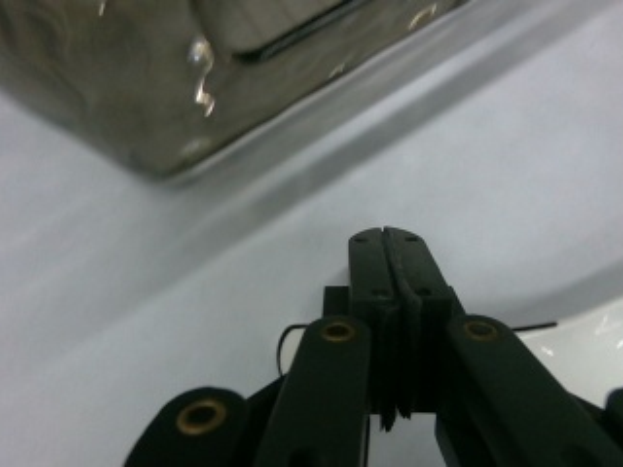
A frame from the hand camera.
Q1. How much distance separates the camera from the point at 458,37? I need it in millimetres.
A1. 121 millimeters

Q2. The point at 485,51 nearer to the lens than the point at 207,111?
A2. no

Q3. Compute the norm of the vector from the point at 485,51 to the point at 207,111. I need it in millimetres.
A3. 83 millimeters

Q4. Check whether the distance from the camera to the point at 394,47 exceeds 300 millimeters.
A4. no

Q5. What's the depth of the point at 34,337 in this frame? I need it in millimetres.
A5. 113 millimeters

